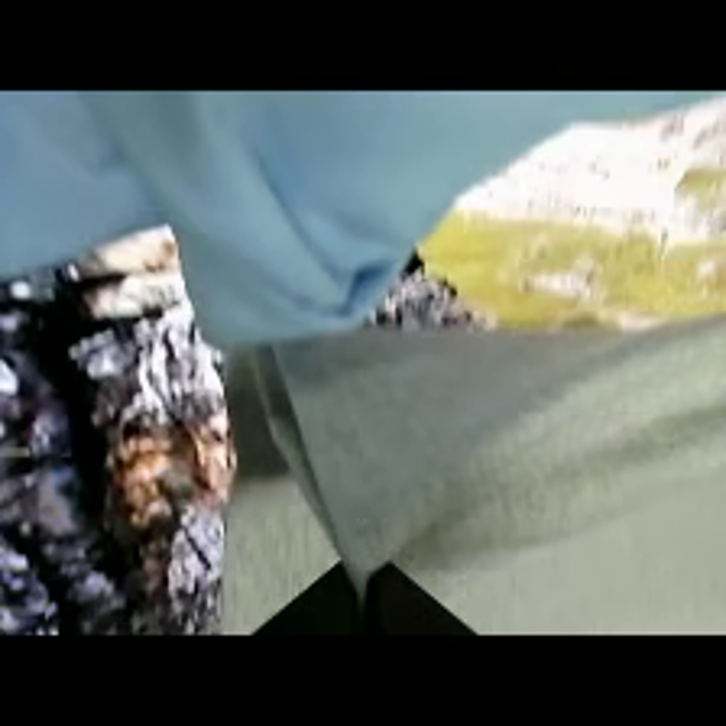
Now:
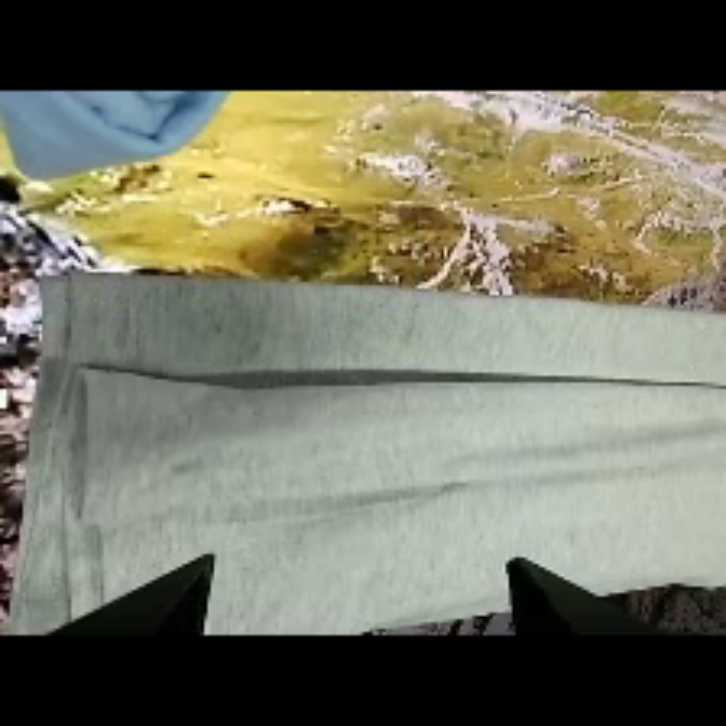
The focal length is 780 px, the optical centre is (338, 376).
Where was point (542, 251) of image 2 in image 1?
hidden
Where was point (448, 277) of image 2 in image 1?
hidden
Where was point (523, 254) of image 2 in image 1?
hidden
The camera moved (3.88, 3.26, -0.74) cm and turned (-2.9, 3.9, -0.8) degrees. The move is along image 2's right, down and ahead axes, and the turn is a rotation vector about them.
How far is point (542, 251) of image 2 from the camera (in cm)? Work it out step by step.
Match in image 1: hidden, so can't triangulate
Depth ≈ 35.9 cm
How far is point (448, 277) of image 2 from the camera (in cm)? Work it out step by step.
Match in image 1: hidden, so can't triangulate
Depth ≈ 34.0 cm
